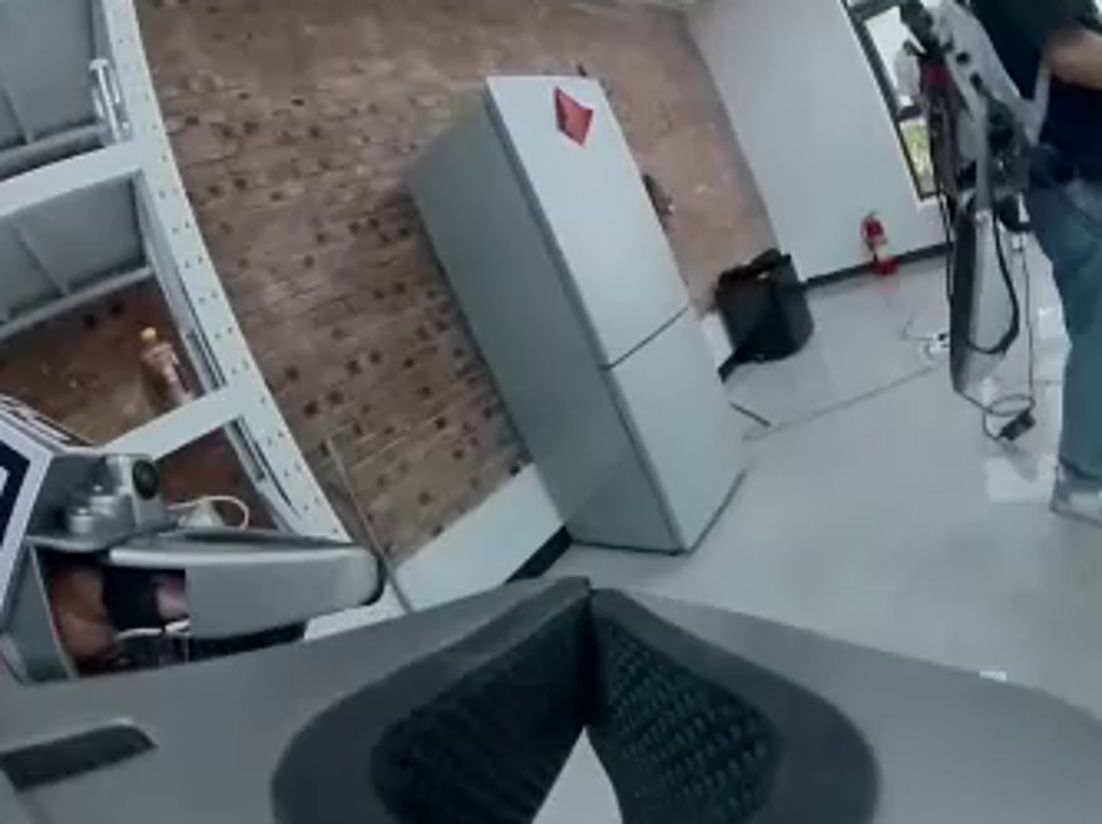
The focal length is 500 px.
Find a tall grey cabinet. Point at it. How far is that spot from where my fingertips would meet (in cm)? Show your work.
Where the fingertips would meet: pixel (566, 578), depth ≈ 10.7 cm
Tall grey cabinet: pixel (580, 309), depth ≈ 132.4 cm
Forward = object depth - fingertip depth = 132.4 - 10.7 = 121.7 cm
Right of the fingertips ≈ -3.8 cm
Down from the fingertips ≈ -14.6 cm
Distance = sqrt(forward^2 + right^2 + down^2) = sqrt(121.7^2 + (-3.8)^2 + (-14.6)^2) = 122.6 cm
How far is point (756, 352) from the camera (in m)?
2.841
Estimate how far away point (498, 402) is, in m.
1.784
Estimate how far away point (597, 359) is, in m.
1.359
